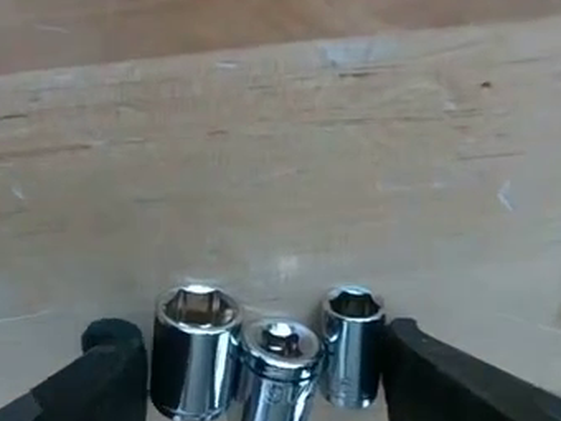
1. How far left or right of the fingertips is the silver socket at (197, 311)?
left 0.5 inches
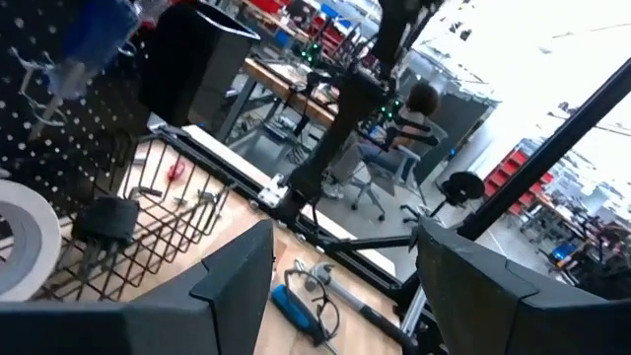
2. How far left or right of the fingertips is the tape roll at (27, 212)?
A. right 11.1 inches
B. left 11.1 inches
B
